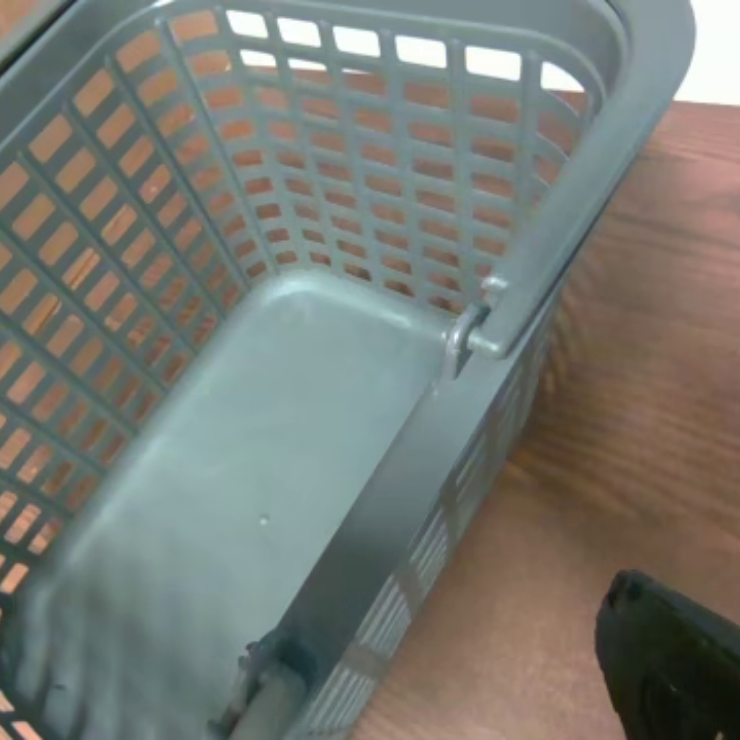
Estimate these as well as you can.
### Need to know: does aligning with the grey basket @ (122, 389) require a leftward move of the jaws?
yes

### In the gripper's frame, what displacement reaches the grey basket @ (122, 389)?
0.110 m to the left, then 0.142 m down, then 0.338 m forward

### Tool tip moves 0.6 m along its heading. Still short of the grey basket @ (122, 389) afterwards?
no

